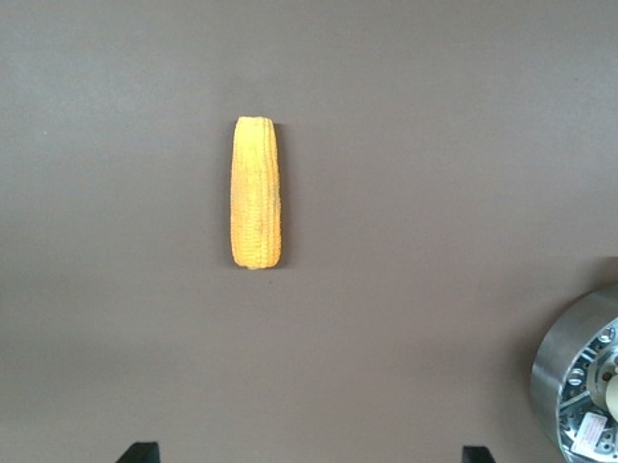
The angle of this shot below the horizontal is 83°.
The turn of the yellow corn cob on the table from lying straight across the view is 89°.
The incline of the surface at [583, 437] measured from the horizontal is 3°.
